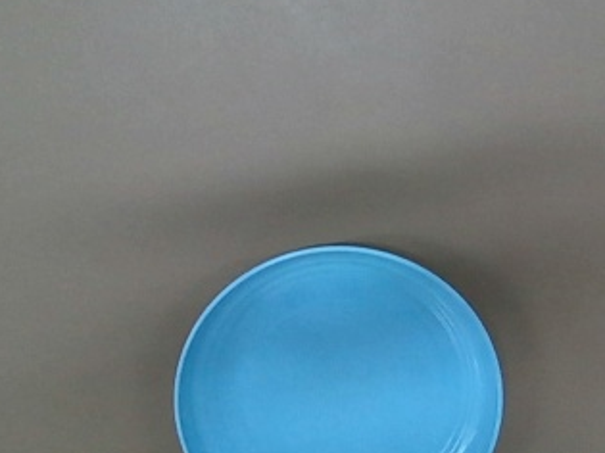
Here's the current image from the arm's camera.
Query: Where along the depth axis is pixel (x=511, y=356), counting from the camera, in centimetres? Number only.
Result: 46.5
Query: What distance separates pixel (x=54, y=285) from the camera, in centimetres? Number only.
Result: 47.0
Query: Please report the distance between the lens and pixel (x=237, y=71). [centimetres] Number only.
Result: 43.9
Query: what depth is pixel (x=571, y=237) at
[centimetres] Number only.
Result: 44.8
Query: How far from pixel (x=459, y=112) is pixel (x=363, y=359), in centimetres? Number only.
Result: 16.3
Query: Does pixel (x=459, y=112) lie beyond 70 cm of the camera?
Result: No.
